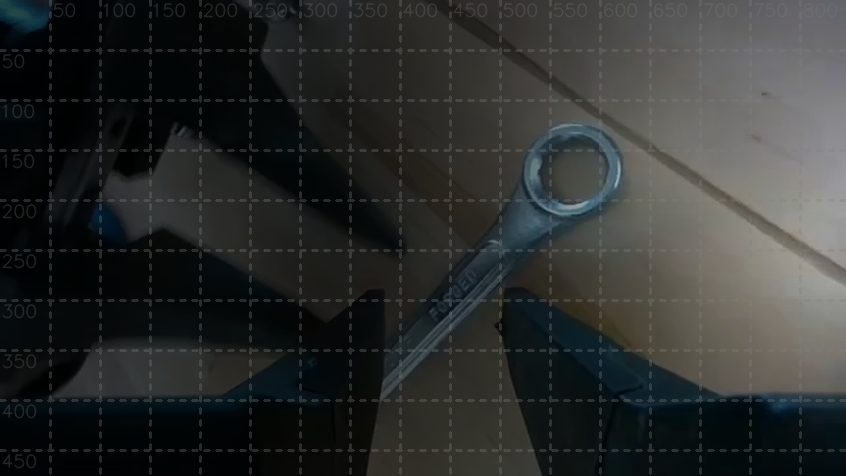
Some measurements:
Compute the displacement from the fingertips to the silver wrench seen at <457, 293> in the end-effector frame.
1 millimetre left; 4 millimetres up; 0 millimetres forward.
